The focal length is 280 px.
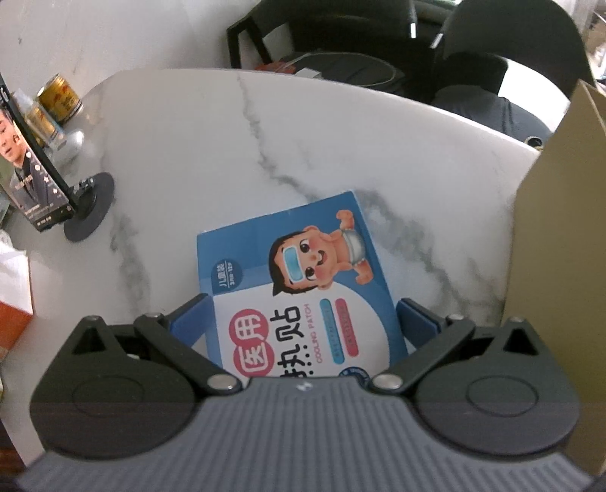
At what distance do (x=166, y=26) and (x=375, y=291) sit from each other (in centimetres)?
73.7

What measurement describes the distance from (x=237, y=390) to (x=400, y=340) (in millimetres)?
93

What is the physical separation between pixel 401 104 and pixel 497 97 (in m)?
0.709

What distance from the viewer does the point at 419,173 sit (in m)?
0.205

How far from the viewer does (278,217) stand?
6.74 inches

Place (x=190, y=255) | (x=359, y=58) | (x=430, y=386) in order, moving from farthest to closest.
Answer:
(x=359, y=58) → (x=190, y=255) → (x=430, y=386)

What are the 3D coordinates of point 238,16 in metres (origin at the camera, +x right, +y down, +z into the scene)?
(-0.206, -0.670, 0.653)

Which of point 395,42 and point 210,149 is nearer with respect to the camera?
point 210,149

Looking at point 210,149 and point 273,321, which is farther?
point 210,149

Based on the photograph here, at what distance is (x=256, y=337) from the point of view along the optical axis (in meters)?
0.141

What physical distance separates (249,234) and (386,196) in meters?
0.102

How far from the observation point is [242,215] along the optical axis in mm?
209

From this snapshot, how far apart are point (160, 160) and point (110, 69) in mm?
428

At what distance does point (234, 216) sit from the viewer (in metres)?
0.211

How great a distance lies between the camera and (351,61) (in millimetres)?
769

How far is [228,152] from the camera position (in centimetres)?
24.1

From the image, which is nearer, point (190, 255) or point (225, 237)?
point (225, 237)

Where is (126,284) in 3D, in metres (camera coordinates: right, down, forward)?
(-0.148, 0.041, 0.198)

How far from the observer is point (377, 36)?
700 mm

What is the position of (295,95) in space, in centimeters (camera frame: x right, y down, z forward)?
(-1.0, -14.3, 26.4)

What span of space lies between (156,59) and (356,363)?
0.733m

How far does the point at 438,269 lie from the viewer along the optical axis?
0.564 ft

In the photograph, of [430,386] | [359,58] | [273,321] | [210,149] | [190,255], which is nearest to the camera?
[430,386]
